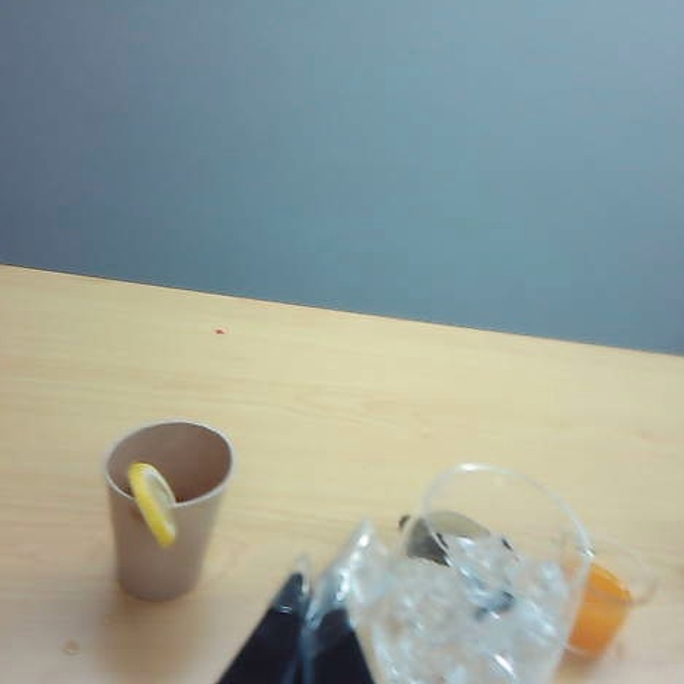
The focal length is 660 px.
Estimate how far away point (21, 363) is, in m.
0.586
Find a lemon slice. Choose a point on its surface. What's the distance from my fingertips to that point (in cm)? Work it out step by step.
Where the fingertips would meet: at (309, 601), depth: about 9.5 cm
Lemon slice: at (152, 493), depth: about 34.6 cm
Ahead = object depth - fingertip depth = 34.6 - 9.5 = 25.1 cm
Right of the fingertips: about -10.6 cm
Down from the fingertips: about 4.4 cm
Straight-line distance = sqrt(ahead^2 + right^2 + down^2) = sqrt(25.1^2 + (-10.6)^2 + 4.4^2) = 27.6 cm
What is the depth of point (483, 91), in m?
1.382
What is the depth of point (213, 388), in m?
0.616
